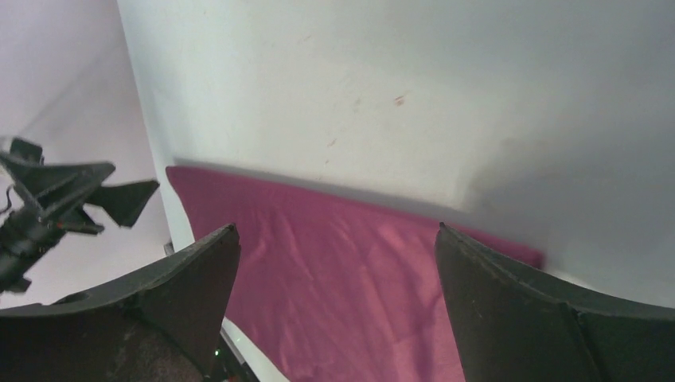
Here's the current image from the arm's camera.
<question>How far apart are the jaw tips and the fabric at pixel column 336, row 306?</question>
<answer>My estimate: 0.131 m.</answer>
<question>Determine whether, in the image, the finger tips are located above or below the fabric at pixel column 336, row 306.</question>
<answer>In the image, the finger tips are above the fabric at pixel column 336, row 306.</answer>
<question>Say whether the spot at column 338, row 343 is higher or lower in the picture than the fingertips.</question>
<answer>In the picture, the spot at column 338, row 343 appears lower than the fingertips.</answer>
